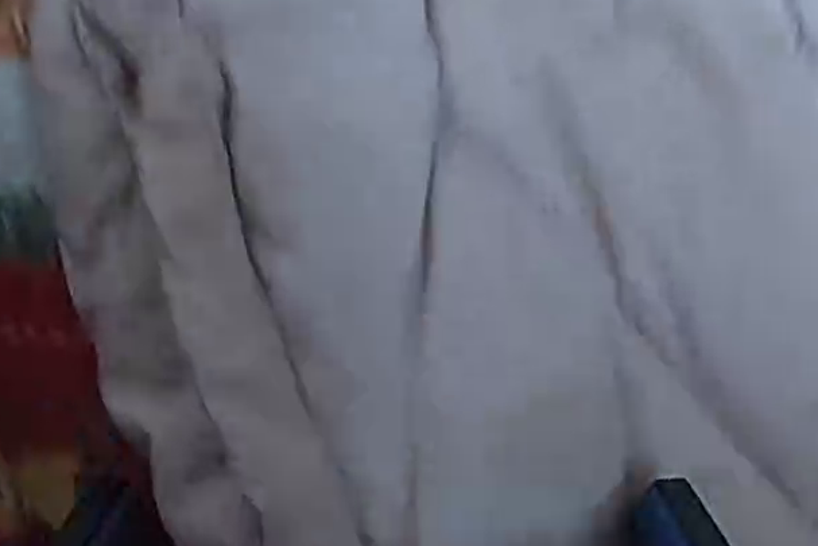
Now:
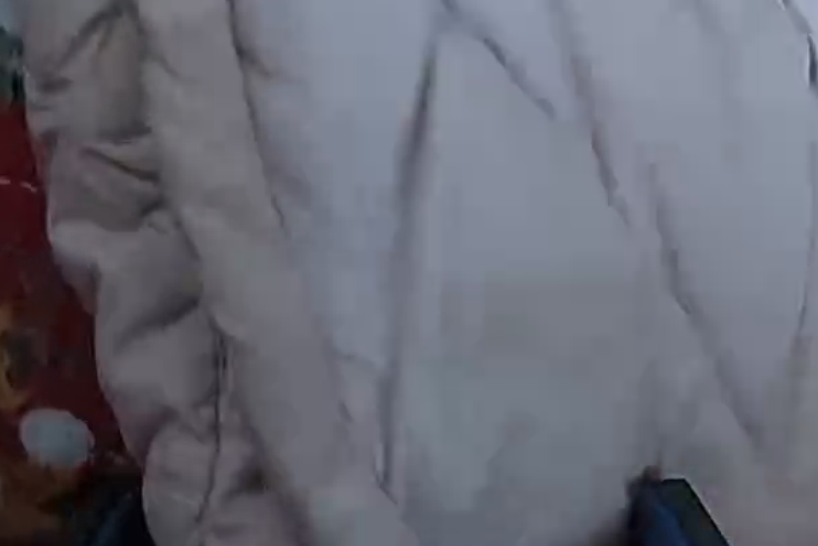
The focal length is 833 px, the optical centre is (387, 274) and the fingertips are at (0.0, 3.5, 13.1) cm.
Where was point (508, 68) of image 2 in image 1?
[510, 172]
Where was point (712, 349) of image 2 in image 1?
[736, 417]
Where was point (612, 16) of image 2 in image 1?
[613, 94]
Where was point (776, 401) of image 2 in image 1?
[812, 445]
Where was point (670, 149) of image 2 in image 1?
[680, 224]
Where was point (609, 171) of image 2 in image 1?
[618, 260]
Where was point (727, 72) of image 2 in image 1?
[736, 126]
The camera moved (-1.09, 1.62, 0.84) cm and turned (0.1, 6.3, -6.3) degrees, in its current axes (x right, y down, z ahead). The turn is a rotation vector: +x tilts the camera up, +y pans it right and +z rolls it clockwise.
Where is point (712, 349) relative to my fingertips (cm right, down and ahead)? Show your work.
Same point in image 1: (736, 417)
Lens distortion: noticeable, but triangulation still works here
Corrected for the turn = (736, 417) rotated by (-0.1, -6.3, 6.3) degrees = (616, 444)
Parallax in x = 616 - 712 = -96 px
Pixels from centre = 616 - 387 = 229 px
Depth = (focal length * move right - pixels from centre * move ahead) / parallax = (833 * (-1.09) - 229 * 0.84) / (-96) = (-907.97 - 192.36) / (-96) = -1100.33 / (-96) = 11.5 cm
Right of the camera: about 4.8 cm
Down from the camera: about 1.1 cm
Offset = (right, down, depth) - fingertips = (4.8, 1.1, 11.5) - (0.0, 3.5, 13.1) = (4.8, -2.4, -1.6) cm
Would closing now pinch that exact spot? no
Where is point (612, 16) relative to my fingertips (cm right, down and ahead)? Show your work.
Same point in image 1: (613, 94)
Lens distortion: too large to triangulate
Depth: about 13.0 cm
Right of the camera: about 3.7 cm
Down from the camera: about -4.3 cm
Offset = (right, down, depth) - fingertips = (3.7, -4.3, 13.0) - (0.0, 3.5, 13.1) = (3.7, -7.8, -0.1) cm
Would closing now pinch that exact spot? no
